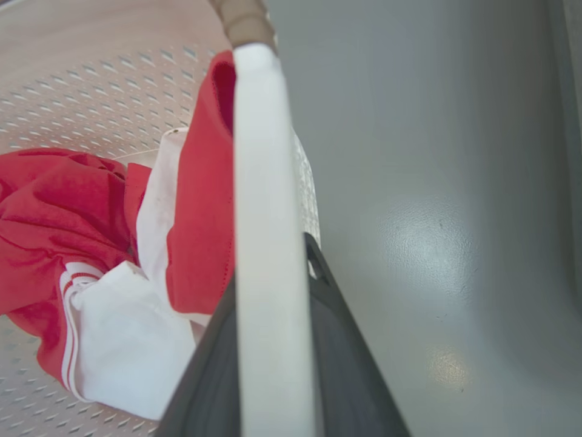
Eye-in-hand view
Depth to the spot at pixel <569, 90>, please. about 0.224 meters
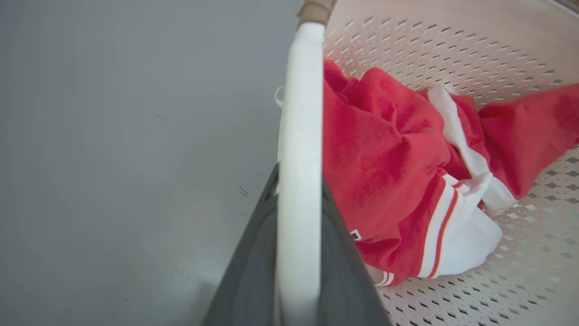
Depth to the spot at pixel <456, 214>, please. about 0.168 meters
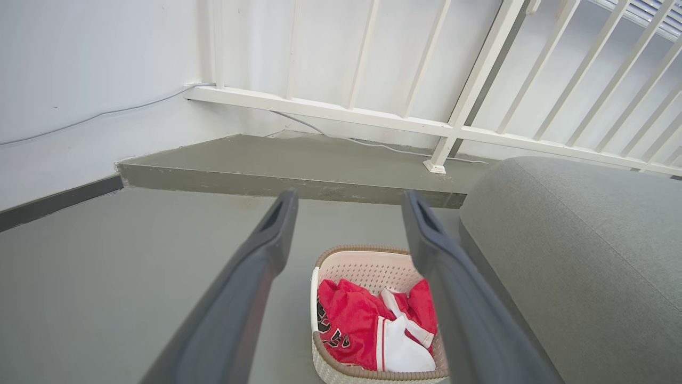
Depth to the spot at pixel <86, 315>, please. about 0.444 meters
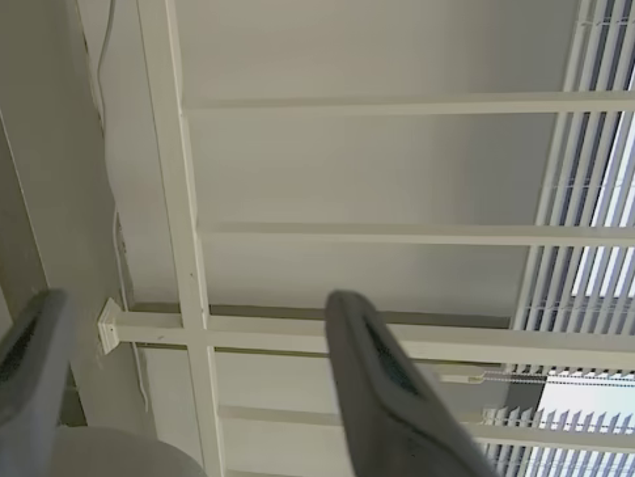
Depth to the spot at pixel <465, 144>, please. about 1.140 meters
